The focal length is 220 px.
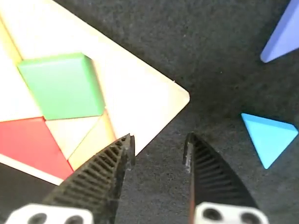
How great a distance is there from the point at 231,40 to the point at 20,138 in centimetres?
14.2

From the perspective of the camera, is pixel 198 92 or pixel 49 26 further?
pixel 198 92

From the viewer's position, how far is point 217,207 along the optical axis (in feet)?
0.255

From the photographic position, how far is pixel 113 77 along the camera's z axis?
0.407 feet

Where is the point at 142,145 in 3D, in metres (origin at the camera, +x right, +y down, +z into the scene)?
(-0.005, 0.023, 0.155)

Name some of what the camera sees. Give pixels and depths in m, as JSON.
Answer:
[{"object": "red triangle", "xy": [24, 144], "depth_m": 0.152}, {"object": "light blue triangle", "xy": [268, 136], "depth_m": 0.137}]

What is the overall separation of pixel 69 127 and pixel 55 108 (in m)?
0.017

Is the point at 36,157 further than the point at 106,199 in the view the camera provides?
Yes

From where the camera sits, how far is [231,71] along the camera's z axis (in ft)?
0.398

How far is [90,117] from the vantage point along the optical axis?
0.136 metres

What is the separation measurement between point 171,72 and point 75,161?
0.095 metres

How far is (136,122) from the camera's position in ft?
0.468

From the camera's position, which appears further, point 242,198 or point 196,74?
point 196,74

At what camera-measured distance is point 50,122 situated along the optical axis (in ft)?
0.461

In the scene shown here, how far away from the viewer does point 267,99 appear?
131 mm

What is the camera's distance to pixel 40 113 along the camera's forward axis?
0.456 feet

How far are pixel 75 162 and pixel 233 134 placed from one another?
111 mm

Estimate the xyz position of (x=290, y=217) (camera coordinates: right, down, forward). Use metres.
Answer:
(0.134, 0.100, 0.212)
